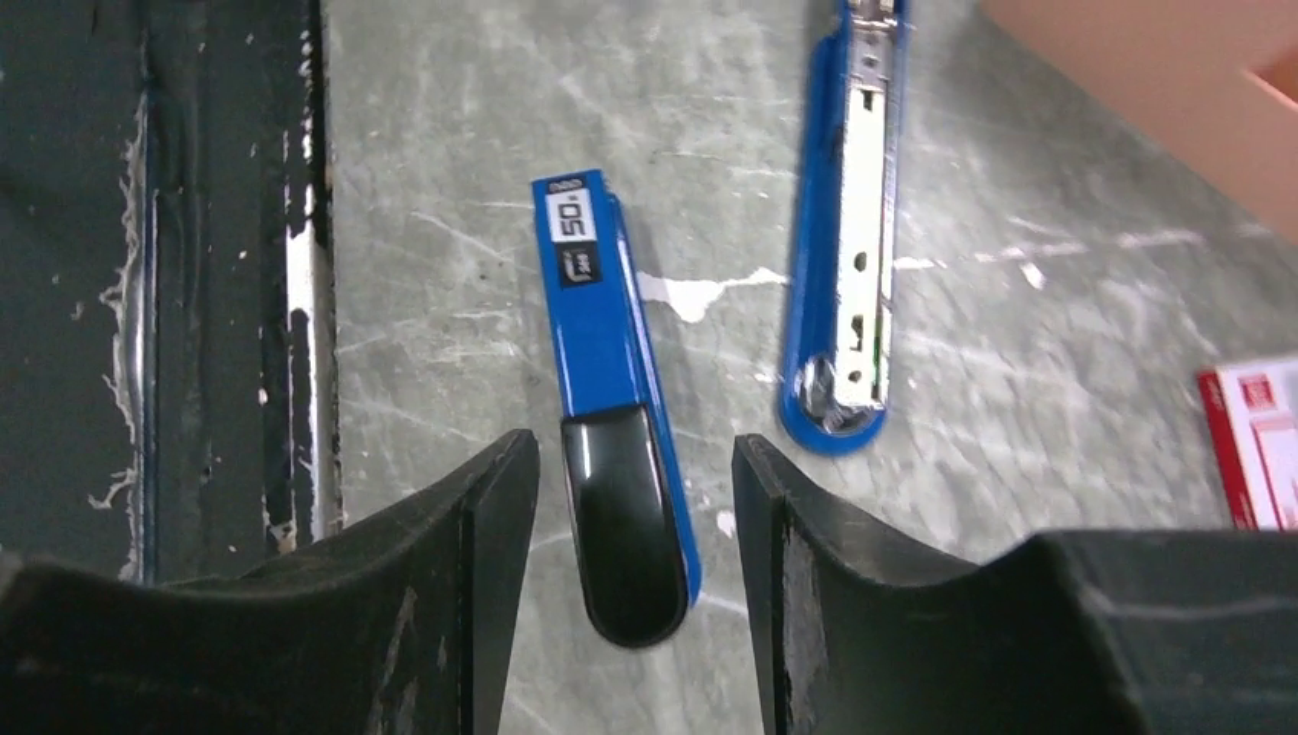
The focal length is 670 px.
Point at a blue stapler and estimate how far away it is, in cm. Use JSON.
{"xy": [632, 535], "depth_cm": 17.2}
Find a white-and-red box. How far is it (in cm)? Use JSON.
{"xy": [1251, 389], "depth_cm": 22.1}
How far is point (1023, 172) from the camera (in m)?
0.244
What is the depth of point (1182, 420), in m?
0.230
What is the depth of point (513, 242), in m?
0.245
